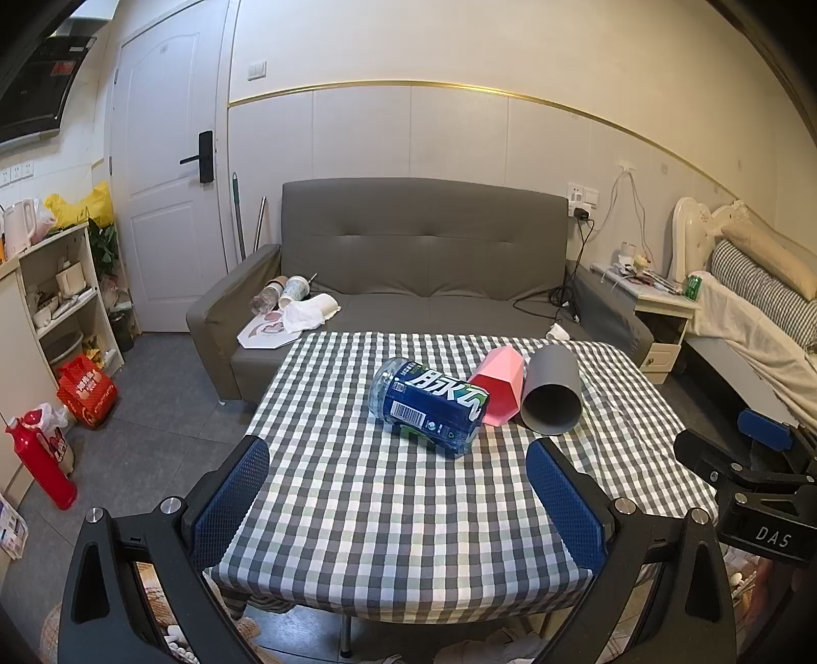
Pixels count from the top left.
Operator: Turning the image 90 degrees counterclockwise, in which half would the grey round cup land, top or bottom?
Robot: top
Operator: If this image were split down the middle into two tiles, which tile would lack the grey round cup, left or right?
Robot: left
